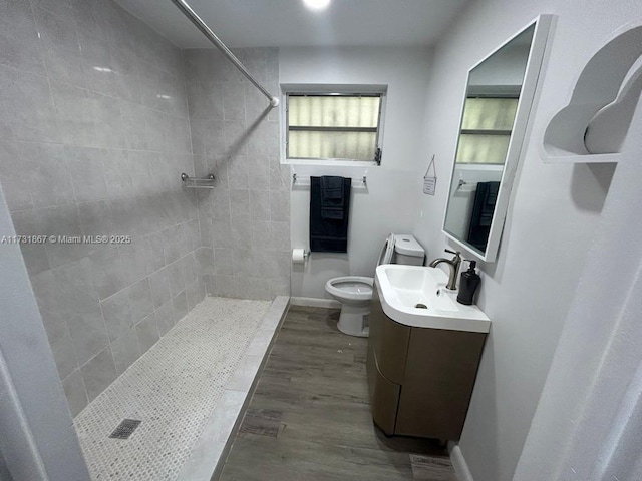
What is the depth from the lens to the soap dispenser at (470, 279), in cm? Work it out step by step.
Edge pixels: (474, 260), (465, 305)
True size across the view ≈ 21.3 cm
Apparent size = √((474 − 465)² + (305 − 260)²) = 46 px
Focal length ≈ 250 px
Depth = focal length × true size / apparent size = 250 × 21.3 / 46 = 115.8 cm
